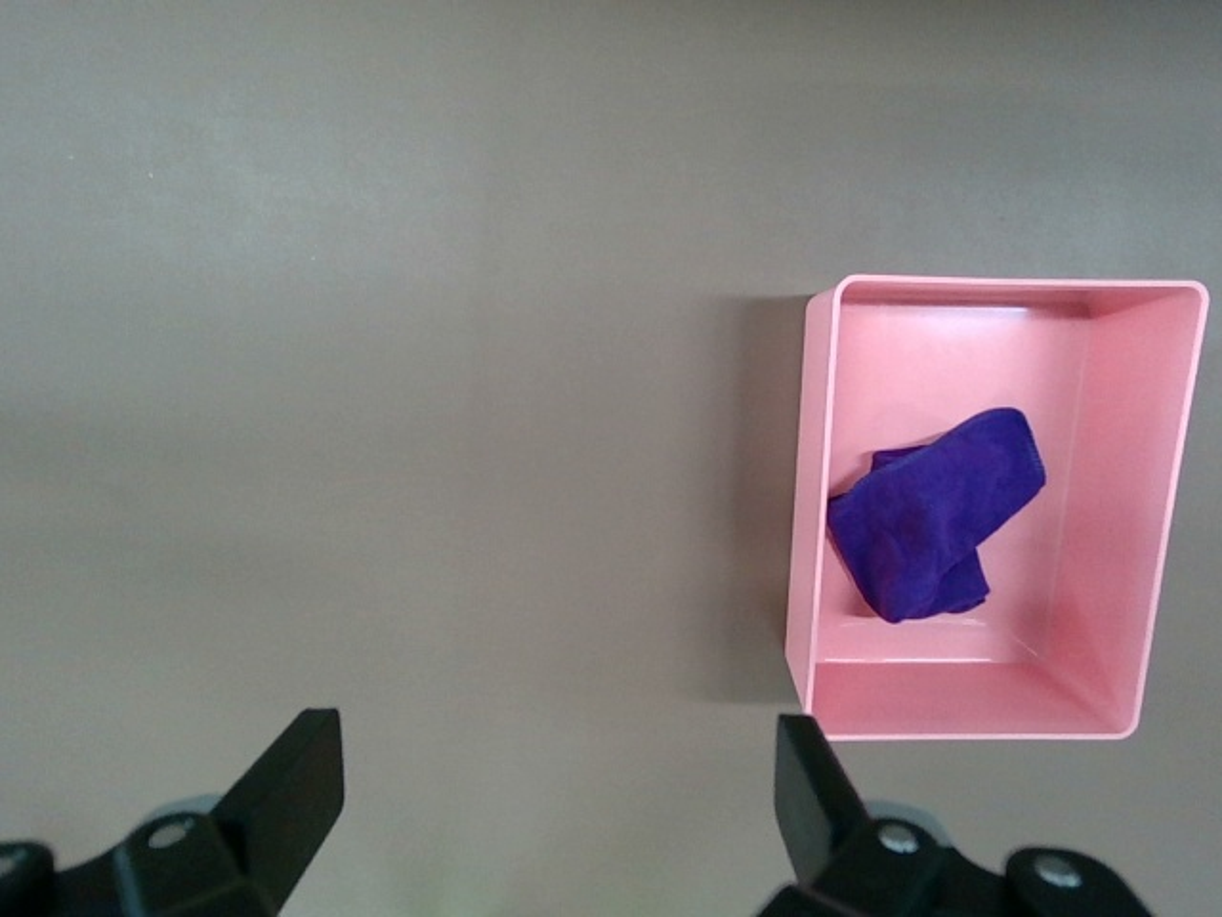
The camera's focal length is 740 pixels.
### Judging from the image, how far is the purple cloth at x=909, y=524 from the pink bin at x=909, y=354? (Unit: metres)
0.132 metres

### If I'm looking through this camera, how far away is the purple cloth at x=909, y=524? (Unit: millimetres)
566 millimetres

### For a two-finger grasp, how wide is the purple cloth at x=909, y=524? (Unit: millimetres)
164 millimetres

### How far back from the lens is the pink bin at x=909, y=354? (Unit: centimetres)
57.2 centimetres

